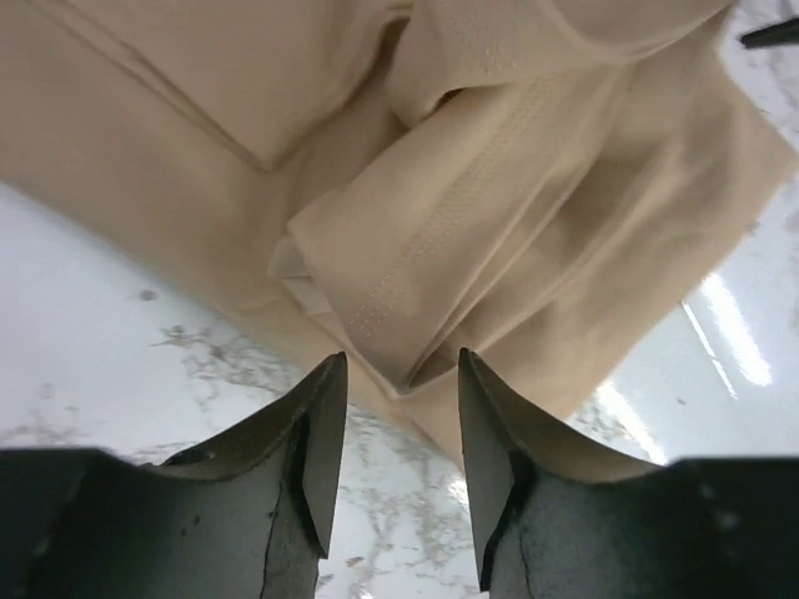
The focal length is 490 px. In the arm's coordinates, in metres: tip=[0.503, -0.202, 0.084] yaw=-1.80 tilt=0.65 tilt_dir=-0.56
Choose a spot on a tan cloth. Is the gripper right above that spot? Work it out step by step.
Tan cloth: at (508, 180)
Where the gripper would land: (399, 359)
Error right in the picture ≈ 0.037 m
Error up in the picture ≈ 0.053 m
Picture right, in the arm's axes = (cos(yaw), sin(yaw)) = (cos(-1.80), sin(-1.80)) = (-0.227, -0.974)
Picture up, in the arm's axes = (-sin(yaw), cos(yaw)) = (0.974, -0.227)
Move = error right × picture right + error up × picture up = 0.037 × (-0.227, -0.974) + 0.053 × (0.974, -0.227) = (0.043, -0.048) m
New position = tip + move = (0.503, -0.202) + (0.043, -0.048) = (0.546, -0.250) m
Length of the move = √(0.043² + (-0.048)²) = 0.064 m
Lined up (within 0.02 m)? 0.064 ≥ 0.02, so no
